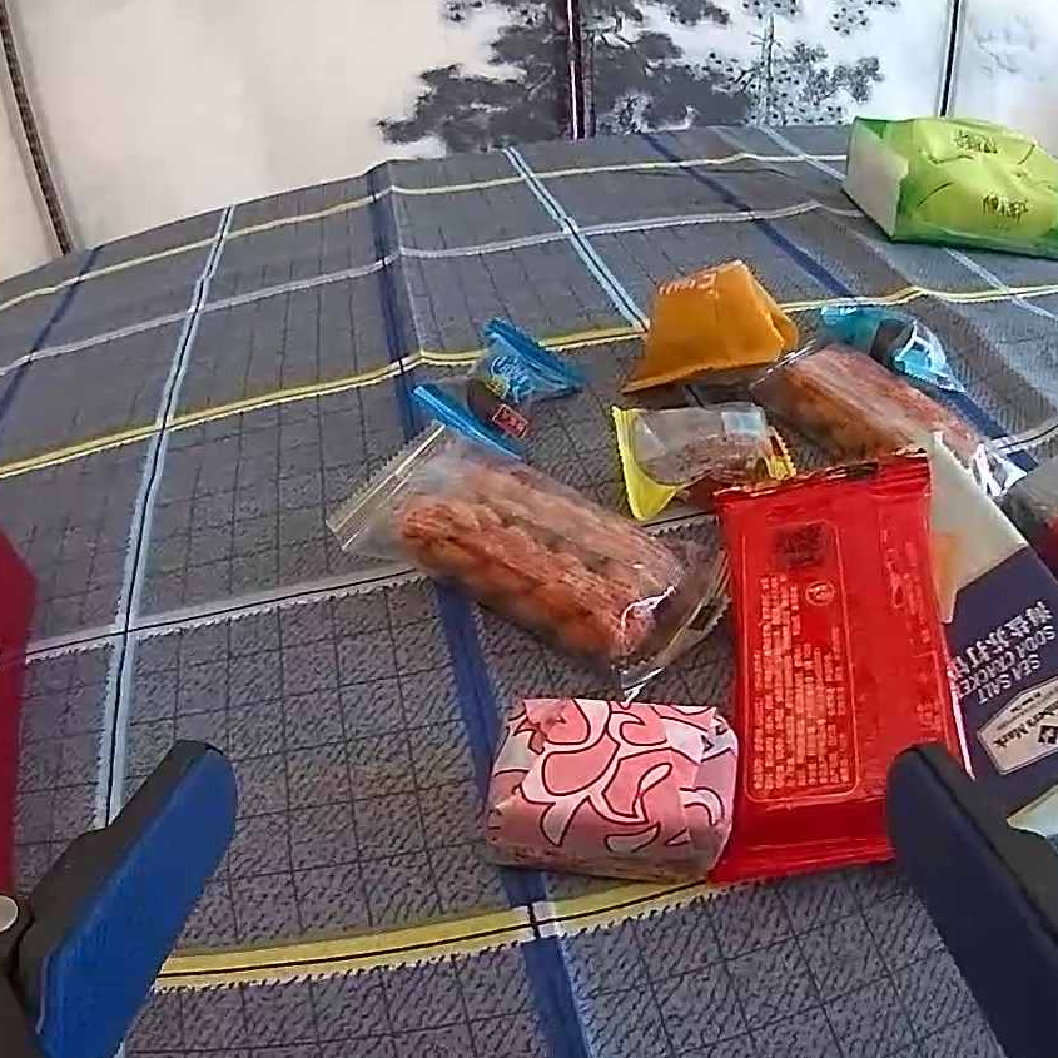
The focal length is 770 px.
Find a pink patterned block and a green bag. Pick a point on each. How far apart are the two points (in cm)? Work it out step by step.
Pink patterned block: at (625, 790), depth ≈ 14.6 cm
Green bag: at (938, 179), depth ≈ 35.7 cm
Difference across the image ≈ 31.1 cm
Depth difference = 35.7 − 14.6 = 21.1 cm
Distance = √(difference across the image² + depth difference²) = √(31.1² + 21.1²) = 37.6 cm
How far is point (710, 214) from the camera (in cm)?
41.6
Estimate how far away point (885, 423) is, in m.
0.242
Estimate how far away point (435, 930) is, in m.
0.151
